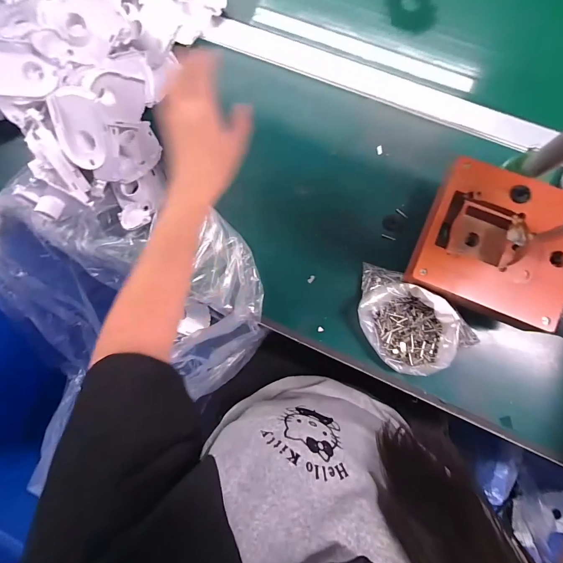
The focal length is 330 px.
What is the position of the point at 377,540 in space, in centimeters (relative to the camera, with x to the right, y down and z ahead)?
(7.2, 19.3, 24.3)

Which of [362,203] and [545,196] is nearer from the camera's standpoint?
[545,196]

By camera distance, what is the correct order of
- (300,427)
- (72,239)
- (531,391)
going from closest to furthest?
(300,427), (531,391), (72,239)

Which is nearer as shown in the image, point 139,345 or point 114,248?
point 139,345

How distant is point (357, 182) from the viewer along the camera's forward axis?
43.3 cm

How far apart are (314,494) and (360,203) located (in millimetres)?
335

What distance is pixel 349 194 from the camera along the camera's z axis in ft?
1.436

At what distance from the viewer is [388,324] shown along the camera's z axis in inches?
15.57

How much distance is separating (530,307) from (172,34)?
0.562 metres

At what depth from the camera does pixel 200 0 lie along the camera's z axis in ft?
1.538

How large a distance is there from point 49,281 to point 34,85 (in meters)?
0.294

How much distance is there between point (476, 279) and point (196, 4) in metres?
0.528

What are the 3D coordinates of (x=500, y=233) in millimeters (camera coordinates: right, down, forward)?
(247, -54, 369)

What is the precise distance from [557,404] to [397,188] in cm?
33.1

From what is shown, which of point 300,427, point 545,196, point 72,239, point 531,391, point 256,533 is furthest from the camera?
point 72,239

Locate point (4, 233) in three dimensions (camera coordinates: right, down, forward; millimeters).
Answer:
(-409, -71, 481)

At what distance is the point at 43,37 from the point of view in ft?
1.260

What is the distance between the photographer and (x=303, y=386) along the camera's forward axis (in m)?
0.518

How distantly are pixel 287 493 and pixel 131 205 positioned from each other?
0.398 metres

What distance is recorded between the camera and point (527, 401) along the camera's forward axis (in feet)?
1.317

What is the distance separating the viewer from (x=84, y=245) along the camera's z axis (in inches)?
17.63

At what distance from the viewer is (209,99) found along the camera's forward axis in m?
0.316

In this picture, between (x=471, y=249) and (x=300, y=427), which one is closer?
(x=300, y=427)
